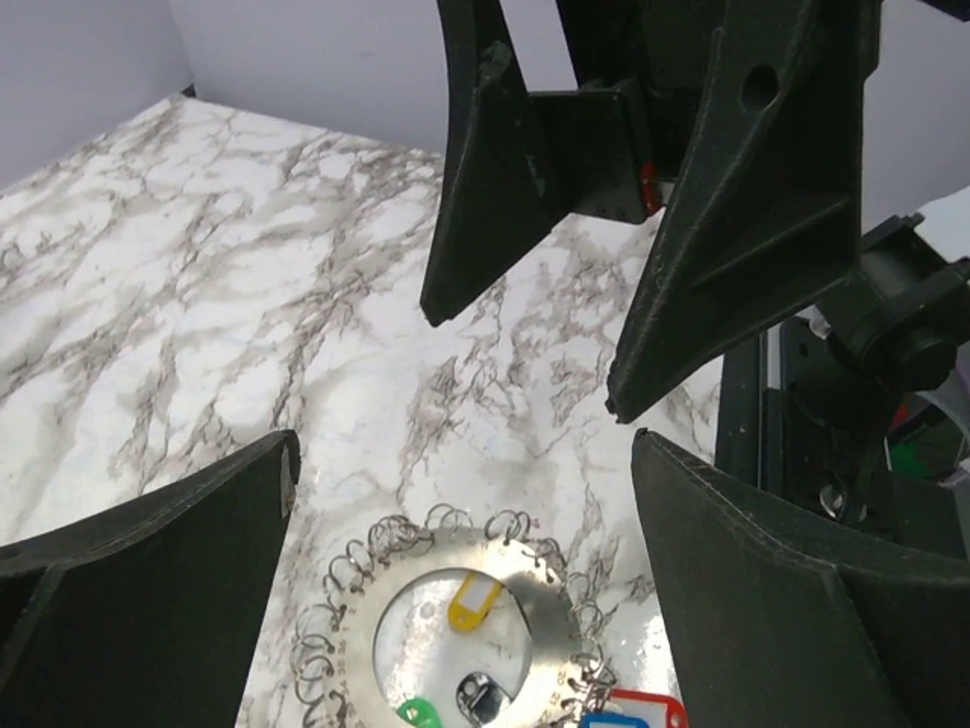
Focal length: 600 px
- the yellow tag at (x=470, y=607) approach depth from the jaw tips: 3 centimetres
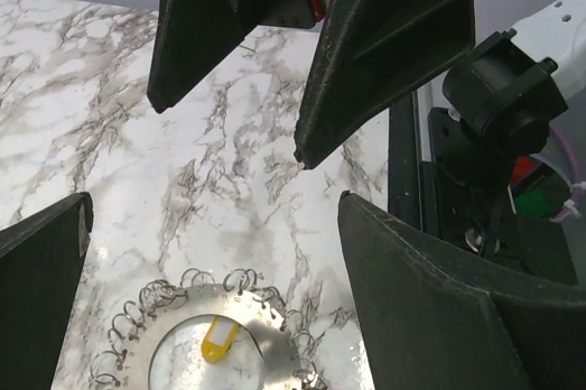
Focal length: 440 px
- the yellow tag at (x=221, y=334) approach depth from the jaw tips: 3 centimetres
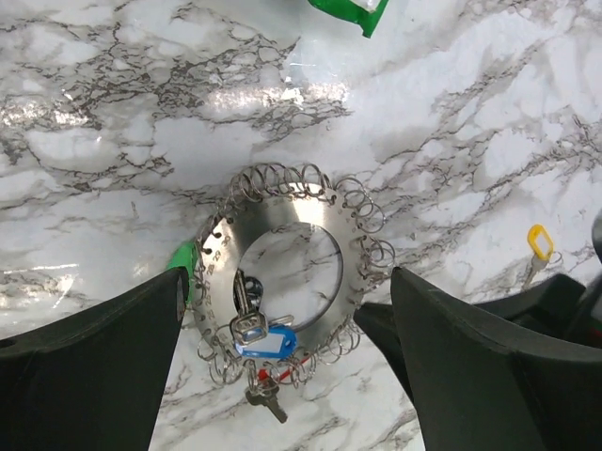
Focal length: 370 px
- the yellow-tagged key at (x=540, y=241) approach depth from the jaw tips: 16 centimetres
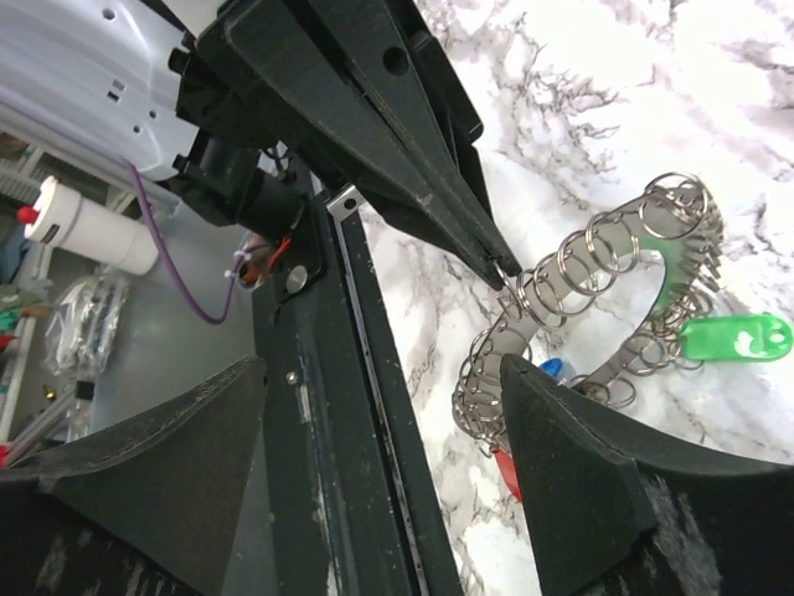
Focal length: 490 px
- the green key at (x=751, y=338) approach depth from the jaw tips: 5 centimetres
